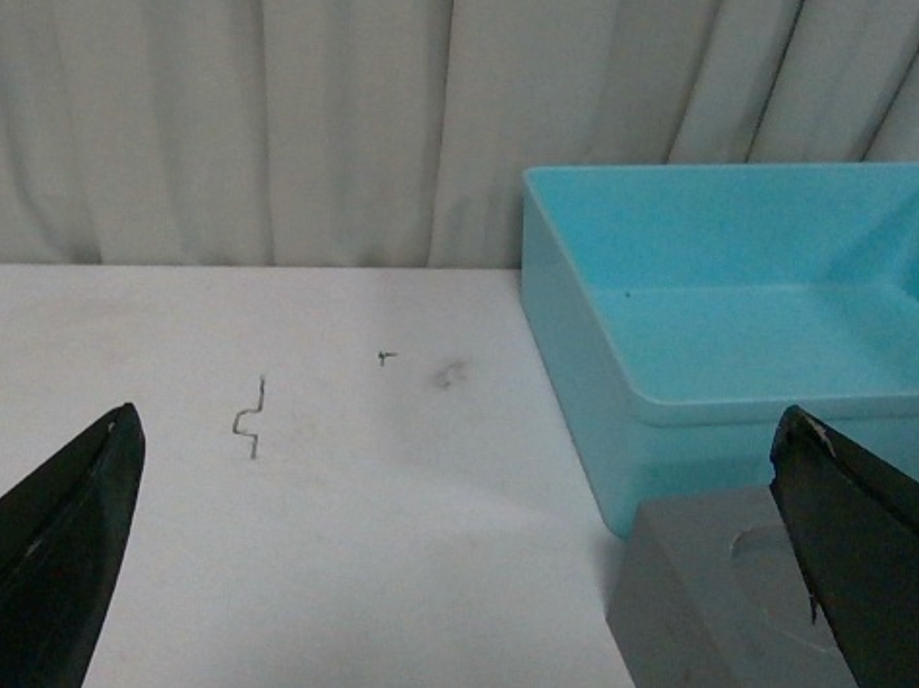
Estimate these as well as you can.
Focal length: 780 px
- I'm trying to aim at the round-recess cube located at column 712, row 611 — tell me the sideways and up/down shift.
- right: 11.1 centimeters, down: 17.5 centimeters
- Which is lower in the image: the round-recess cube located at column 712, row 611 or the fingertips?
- the round-recess cube located at column 712, row 611
